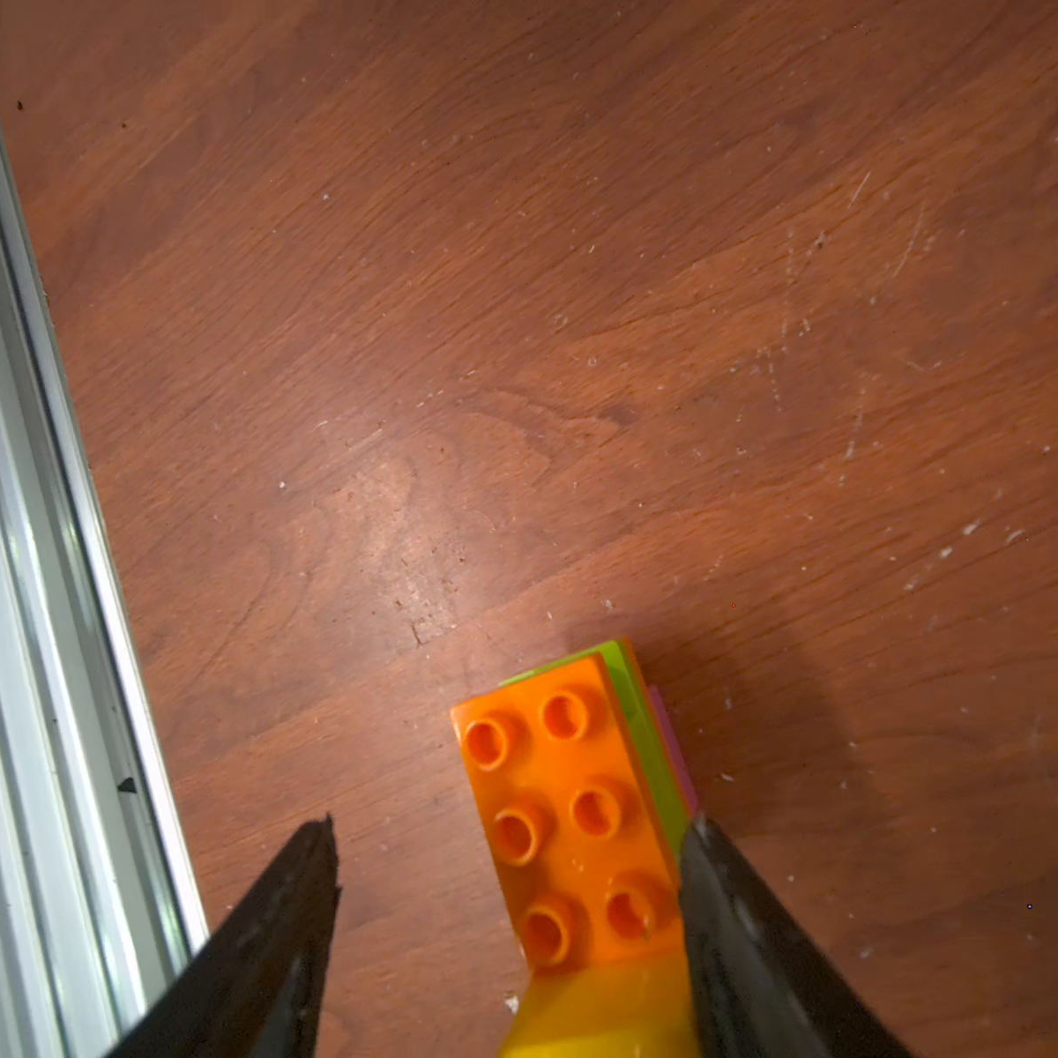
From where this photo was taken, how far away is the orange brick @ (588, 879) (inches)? approximately 4.1 in
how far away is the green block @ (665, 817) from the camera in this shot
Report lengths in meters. approximately 0.107 m
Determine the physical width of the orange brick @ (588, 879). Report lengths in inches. approximately 1.2 in
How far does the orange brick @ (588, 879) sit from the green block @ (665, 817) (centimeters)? approximately 1.7 cm
